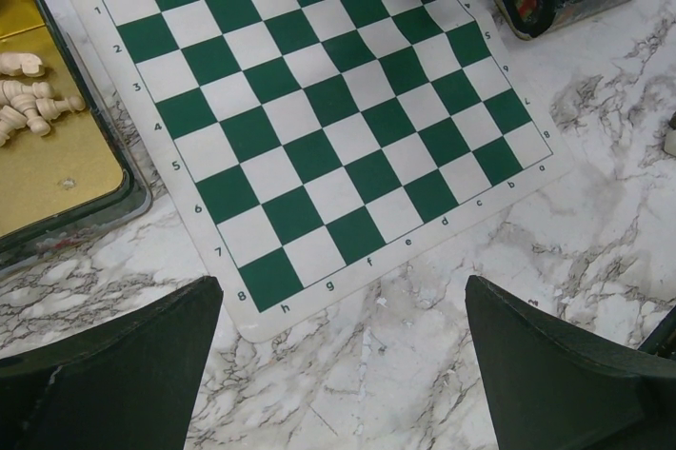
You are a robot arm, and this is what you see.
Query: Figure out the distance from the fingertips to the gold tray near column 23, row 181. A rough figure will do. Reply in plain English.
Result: Straight-line range from the fingertips to the gold tray: 28 centimetres.
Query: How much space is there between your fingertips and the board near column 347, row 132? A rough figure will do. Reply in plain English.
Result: Measured from the fingertips, the board is 22 centimetres away.
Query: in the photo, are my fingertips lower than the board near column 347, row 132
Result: Yes.
